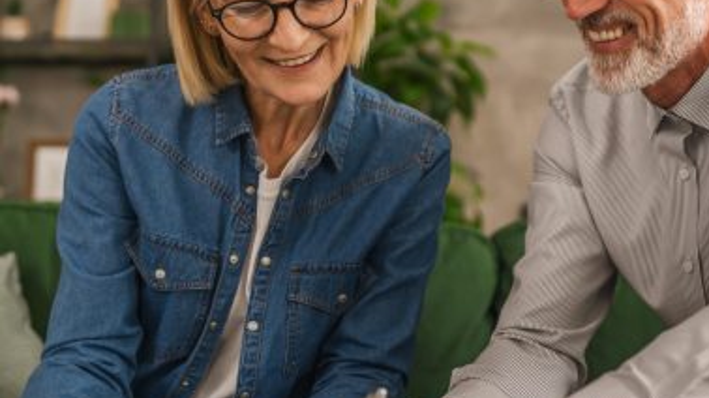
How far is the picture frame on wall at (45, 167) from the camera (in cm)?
457.4
